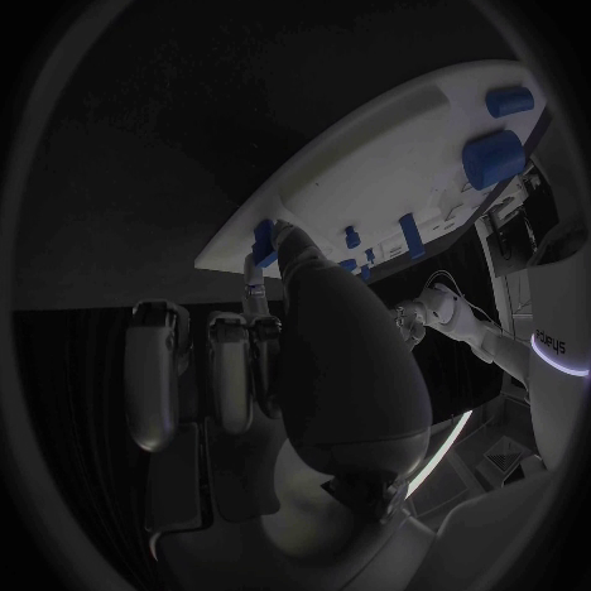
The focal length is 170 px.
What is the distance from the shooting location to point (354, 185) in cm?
9.7

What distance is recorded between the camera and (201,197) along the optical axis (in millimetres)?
97

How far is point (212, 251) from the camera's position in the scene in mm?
145

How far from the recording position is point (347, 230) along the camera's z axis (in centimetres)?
14.8

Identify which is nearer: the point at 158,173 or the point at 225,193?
the point at 158,173

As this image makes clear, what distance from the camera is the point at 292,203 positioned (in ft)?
0.328

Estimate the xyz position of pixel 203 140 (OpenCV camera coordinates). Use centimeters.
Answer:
(-4.6, -6.4, 6.5)

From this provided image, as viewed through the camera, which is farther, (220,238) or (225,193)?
(220,238)

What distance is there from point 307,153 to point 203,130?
58 millimetres

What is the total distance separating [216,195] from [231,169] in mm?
20

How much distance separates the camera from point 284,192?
0.097 meters

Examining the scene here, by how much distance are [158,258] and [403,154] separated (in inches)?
8.21

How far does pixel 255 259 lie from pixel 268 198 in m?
0.040

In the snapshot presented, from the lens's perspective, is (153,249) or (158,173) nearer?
(158,173)

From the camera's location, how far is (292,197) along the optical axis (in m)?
0.095

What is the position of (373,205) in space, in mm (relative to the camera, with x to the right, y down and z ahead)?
(64, -59, 123)

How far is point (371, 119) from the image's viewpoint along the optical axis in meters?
0.067

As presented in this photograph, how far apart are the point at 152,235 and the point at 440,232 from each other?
462 mm

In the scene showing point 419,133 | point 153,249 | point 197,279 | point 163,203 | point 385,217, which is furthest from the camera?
point 197,279

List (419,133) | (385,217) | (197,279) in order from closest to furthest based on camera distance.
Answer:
1. (419,133)
2. (385,217)
3. (197,279)

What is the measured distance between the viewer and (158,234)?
106mm

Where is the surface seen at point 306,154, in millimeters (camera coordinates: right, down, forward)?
(7, -66, 86)
